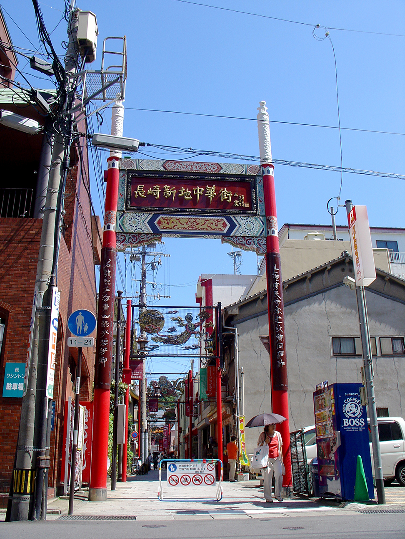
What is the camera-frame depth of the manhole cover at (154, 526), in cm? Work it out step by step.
Opposite edges: (142, 526), (166, 525)
Real size parallel to the image plane: about 36.8 cm
Apparent size = sqrt((166 - 142)^2 + (526 - 525)^2) = 24 px
Focal length: about 500 px
Distance = focal length * real size / apparent size = 500 * 36.8 / 24 = 766.7 cm
